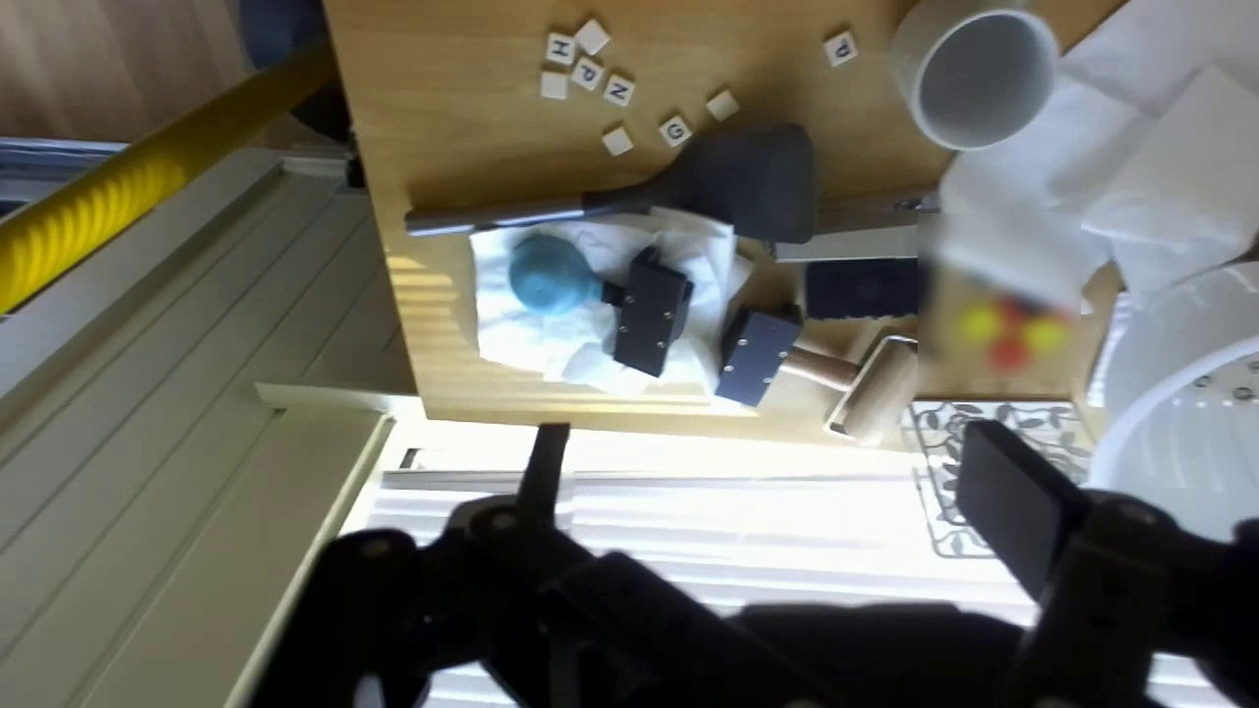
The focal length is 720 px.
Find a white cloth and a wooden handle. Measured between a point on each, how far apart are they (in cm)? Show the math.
White cloth: at (553, 345), depth ≈ 66.0 cm
Wooden handle: at (832, 372), depth ≈ 66.4 cm
Difference across the image ≈ 25.8 cm
Depth difference = 66.4 - 66.0 = 0.4 cm
Straight-line distance = √(difference across the image² + depth difference²) = √(25.8² + 0.4²) = 25.8 cm
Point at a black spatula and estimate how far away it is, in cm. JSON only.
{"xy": [741, 180], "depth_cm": 54.7}
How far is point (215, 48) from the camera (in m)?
1.294
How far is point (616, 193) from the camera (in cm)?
57.9
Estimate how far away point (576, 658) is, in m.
0.096
